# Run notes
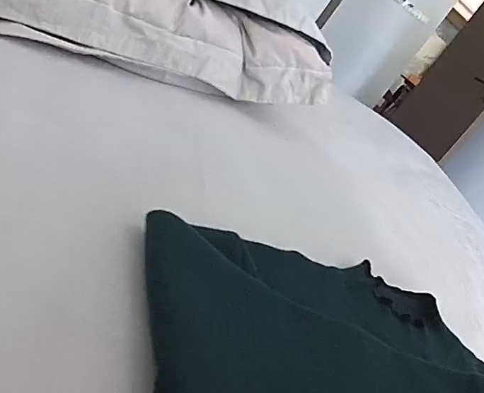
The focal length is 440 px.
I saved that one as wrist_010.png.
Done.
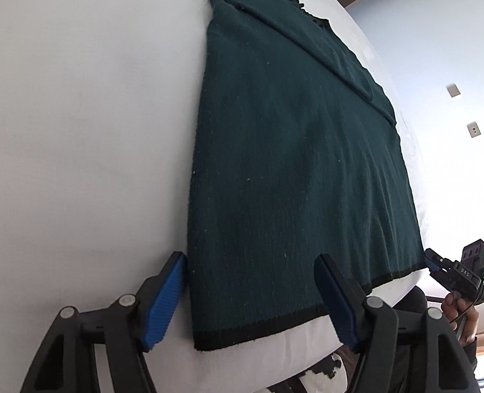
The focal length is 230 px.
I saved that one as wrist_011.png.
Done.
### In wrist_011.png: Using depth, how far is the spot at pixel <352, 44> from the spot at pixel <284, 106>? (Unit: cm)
69.0 cm

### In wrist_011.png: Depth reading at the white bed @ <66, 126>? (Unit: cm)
Estimated at 10.0 cm.

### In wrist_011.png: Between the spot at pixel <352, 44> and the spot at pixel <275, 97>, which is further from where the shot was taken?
It would be the spot at pixel <352, 44>.

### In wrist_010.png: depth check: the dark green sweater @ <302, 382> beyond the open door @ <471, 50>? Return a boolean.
false

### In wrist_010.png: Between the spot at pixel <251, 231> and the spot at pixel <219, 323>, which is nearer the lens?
That's the spot at pixel <219, 323>.

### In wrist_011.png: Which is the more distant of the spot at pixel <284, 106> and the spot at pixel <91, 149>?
Probably the spot at pixel <284, 106>.

